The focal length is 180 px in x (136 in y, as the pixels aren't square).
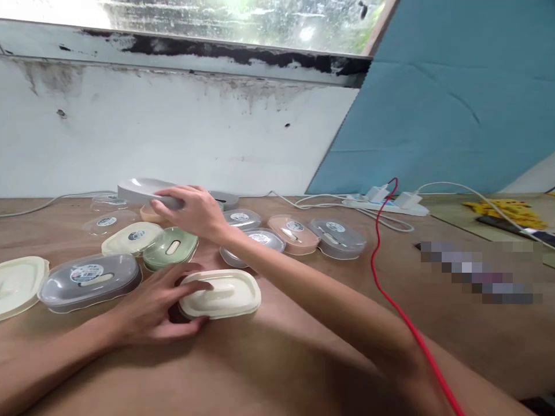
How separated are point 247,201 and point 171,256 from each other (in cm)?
36.6

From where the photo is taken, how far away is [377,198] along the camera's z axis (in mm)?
757

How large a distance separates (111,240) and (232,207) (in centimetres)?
35.2

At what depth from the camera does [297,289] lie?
242 mm

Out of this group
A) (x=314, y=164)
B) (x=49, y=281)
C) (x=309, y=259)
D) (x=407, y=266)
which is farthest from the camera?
(x=314, y=164)

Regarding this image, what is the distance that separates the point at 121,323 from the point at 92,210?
0.422 meters

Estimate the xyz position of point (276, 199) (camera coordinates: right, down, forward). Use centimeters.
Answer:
(-0.9, -4.1, 69.6)

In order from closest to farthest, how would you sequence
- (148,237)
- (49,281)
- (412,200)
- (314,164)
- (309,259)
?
(49,281) < (148,237) < (309,259) < (314,164) < (412,200)

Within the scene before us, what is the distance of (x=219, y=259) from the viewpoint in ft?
1.196

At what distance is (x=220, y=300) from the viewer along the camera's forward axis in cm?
27.9

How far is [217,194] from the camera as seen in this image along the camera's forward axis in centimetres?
57.4

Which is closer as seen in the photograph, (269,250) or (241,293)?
(269,250)

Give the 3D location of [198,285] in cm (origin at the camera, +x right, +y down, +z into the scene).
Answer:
(-11.5, 15.3, 25.1)

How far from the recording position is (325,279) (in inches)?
9.76

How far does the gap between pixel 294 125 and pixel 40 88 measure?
60.8 centimetres

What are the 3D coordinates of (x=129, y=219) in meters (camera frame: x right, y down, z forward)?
(-0.383, 0.040, 0.390)

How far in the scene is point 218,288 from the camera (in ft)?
0.974

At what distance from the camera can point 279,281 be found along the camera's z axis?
24.8cm

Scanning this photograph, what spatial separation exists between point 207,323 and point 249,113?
59.7 centimetres

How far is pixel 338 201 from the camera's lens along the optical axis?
78.6 centimetres

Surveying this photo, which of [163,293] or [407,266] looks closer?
[163,293]

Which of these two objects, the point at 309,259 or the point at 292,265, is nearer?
the point at 292,265

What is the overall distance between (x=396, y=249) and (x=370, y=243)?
0.077 metres
